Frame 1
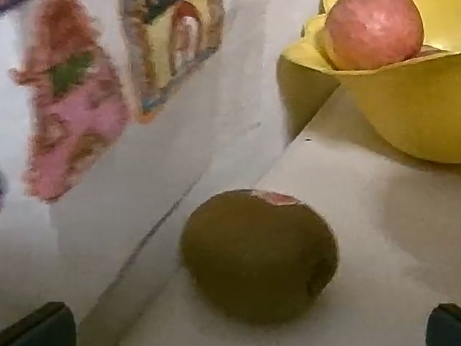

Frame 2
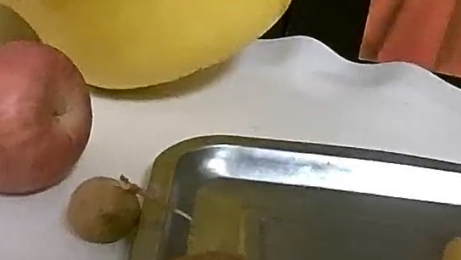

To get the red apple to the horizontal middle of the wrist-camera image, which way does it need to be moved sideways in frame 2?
right

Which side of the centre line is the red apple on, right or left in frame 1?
right

